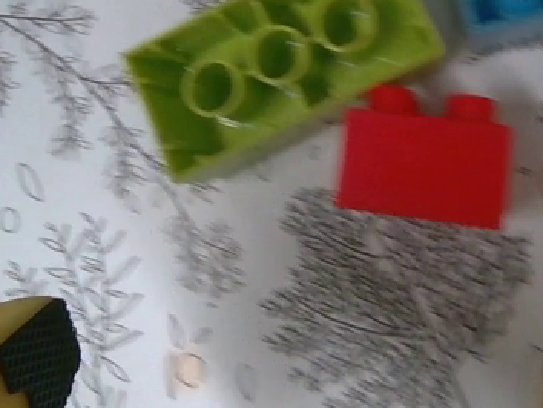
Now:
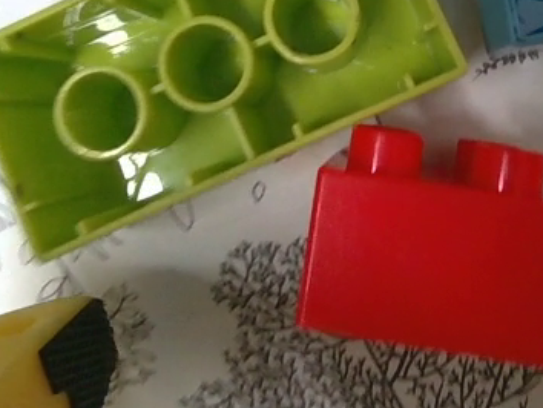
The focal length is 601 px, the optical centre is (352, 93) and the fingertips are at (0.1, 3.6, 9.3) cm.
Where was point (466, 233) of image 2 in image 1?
[438, 144]
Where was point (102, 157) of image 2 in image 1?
[211, 115]
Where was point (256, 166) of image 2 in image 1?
[314, 128]
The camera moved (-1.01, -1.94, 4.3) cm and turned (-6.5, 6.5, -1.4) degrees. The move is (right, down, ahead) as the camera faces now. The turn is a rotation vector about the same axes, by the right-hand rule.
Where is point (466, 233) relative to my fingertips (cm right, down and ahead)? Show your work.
Same point in image 1: (438, 144)
Lens distortion: small
With the camera's turn undone = (438, 144) rotated by (6.5, -6.5, 1.4) degrees = (369, 77)
Disparity in y = 77 − 233 = -156 px
Pixels from centre = 77 − 93 = -16 px
Depth = (focal length × move down − pixels from centre × move ahead) / disparity = (601 × (-1.94) − (-16) × 4.3) / (-156) = (-1165.94 − (-68.8)) / (-156) = -1097.14 / (-156) = 7.0 cm
Right of the camera = (x − centre x) × depth / focal length = (466 − 352) × 7.0 / 601 = 1.3 cm
Down from the camera = (y − centre y) × depth / focal length = (233 − 93) × 7.0 / 601 = 1.6 cm
From the fingertips = (right, down, depth) − fingertips = (1.3, 1.6, 7.0) − (0.1, 3.6, 9.3) = (1.2, -2.0, -2.3) cm
If I closed now, would that point be between the fingertips? no
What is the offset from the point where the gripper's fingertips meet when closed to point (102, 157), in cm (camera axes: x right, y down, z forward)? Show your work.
Same point in image 1: (211, 115)
Lens distortion: small
With the camera's turn undone = (211, 115) rotated by (6.5, -6.5, 1.4) degrees = (137, 42)
Disparity in y = 42 − 157 = -115 px
Pixels from centre = 42 − 93 = -51 px
Depth = (focal length × move down − pixels from centre × move ahead) / disparity = (601 × (-1.94) − (-51) × 4.3) / (-115) = (-1165.94 − (-219.3)) / (-115) = -946.64 / (-115) = 8.2 cm
Right of the camera = (x − centre x) × depth / focal length = (102 − 352) × 8.2 / 601 = -3.4 cm
Down from the camera = (y − centre y) × depth / focal length = (157 − 93) × 8.2 / 601 = 0.9 cm
From the fingertips = (right, down, depth) − fingertips = (-3.4, 0.9, 8.2) − (0.1, 3.6, 9.3) = (-3.5, -2.7, -1.1) cm
If I closed now, would that point be between the fingertips? no
